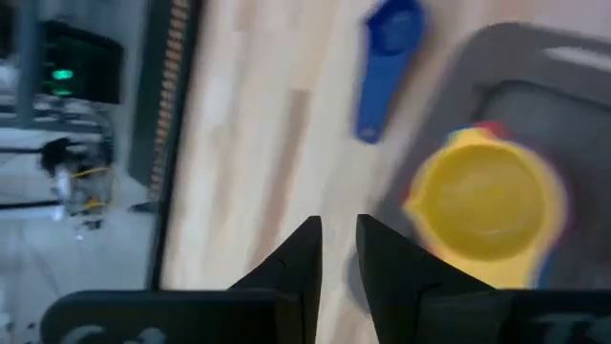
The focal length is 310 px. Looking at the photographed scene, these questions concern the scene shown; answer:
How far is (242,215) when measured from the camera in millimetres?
409

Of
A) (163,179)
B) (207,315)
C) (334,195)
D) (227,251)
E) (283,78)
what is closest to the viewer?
(207,315)

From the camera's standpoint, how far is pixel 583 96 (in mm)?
207

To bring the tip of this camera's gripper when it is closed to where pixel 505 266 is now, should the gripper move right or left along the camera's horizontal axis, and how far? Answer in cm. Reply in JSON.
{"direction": "right", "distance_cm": 10.5}

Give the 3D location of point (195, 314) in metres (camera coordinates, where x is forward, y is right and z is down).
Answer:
(0.036, -0.013, 0.016)

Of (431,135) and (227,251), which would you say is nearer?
(431,135)

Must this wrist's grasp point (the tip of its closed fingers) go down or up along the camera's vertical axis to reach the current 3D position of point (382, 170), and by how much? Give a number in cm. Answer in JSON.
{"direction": "up", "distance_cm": 2.3}

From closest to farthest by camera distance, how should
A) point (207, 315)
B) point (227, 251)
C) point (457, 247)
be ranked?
point (207, 315) → point (457, 247) → point (227, 251)

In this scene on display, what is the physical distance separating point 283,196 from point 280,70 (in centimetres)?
14.9

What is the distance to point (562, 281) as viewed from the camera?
21.4 cm

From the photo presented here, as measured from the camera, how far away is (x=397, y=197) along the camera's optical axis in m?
0.28

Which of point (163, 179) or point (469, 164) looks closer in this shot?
point (469, 164)

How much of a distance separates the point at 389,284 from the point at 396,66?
0.23 metres

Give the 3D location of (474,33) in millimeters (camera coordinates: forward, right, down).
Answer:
(244, 133, -113)

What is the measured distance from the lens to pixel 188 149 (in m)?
0.48

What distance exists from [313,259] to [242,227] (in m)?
0.35

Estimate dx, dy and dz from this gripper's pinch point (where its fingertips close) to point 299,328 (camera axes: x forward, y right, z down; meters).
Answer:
(-0.057, -0.012, 0.007)

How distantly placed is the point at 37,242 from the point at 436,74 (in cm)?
274.3

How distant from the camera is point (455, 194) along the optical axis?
214 millimetres

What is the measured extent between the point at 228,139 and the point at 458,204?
12.09 inches

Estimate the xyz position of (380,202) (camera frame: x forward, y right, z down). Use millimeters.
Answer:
(295, 69, 26)

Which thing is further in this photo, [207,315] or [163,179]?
[163,179]

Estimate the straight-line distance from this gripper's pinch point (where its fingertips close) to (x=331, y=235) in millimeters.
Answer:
223

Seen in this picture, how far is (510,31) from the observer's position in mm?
230

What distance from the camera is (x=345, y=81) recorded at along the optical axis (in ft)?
1.03

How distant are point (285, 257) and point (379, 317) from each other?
0.03m

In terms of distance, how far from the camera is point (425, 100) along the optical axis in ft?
0.88
